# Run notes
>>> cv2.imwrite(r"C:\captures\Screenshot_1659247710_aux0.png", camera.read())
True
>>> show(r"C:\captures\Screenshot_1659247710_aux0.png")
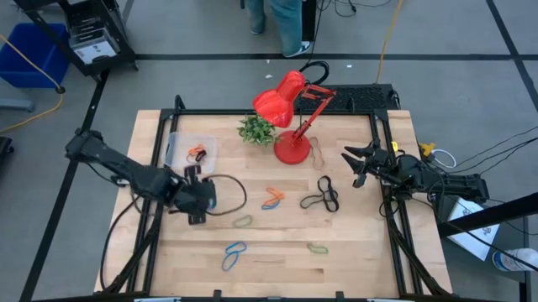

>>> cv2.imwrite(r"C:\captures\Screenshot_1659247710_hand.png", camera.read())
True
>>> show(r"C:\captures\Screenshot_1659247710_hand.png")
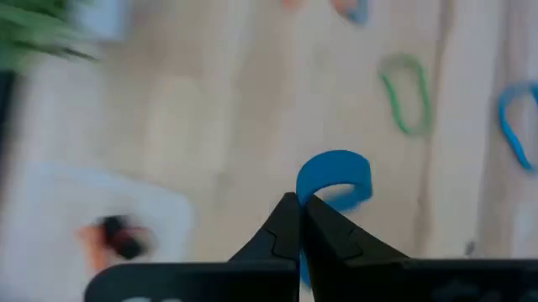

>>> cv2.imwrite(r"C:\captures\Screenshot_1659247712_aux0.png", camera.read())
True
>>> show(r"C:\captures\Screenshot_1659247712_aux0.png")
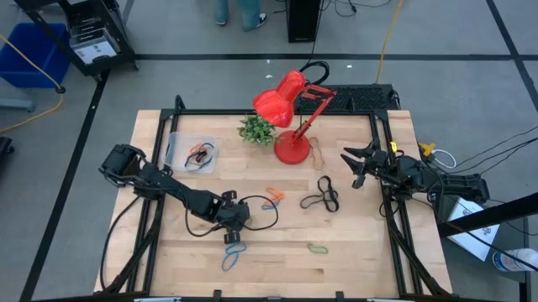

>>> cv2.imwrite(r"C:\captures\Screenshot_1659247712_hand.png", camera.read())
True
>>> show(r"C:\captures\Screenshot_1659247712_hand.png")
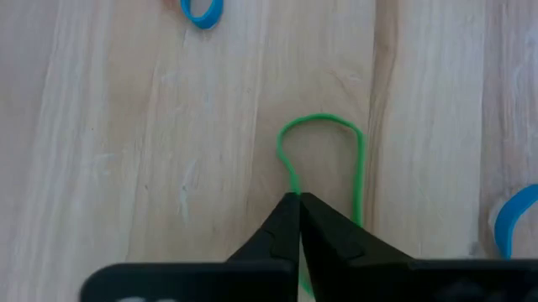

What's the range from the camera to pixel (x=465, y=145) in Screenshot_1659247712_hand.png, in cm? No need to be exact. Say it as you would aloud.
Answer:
Ten centimetres.
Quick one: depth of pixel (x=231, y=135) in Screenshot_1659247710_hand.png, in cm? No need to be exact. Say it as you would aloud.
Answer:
Twenty-nine centimetres.
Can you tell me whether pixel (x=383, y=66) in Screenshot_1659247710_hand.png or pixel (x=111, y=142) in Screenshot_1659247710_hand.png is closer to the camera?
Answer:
Pixel (x=383, y=66) in Screenshot_1659247710_hand.png.
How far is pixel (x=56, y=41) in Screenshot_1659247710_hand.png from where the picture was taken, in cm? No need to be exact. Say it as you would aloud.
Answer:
Twenty-four centimetres.
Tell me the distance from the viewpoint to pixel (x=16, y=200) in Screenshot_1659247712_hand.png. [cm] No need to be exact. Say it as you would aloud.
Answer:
Eleven centimetres.
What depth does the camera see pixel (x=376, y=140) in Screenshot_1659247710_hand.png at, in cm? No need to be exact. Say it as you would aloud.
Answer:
Twenty-six centimetres.
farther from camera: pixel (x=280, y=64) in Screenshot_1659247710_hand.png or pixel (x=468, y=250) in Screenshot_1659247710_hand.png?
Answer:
Pixel (x=280, y=64) in Screenshot_1659247710_hand.png.
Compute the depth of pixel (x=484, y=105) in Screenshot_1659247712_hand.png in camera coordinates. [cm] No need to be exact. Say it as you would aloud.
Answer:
Ten centimetres.
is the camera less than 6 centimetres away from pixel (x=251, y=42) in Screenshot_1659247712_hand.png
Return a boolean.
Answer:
False
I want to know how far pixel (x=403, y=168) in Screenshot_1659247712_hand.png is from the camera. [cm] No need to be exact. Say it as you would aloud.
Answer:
Ten centimetres.
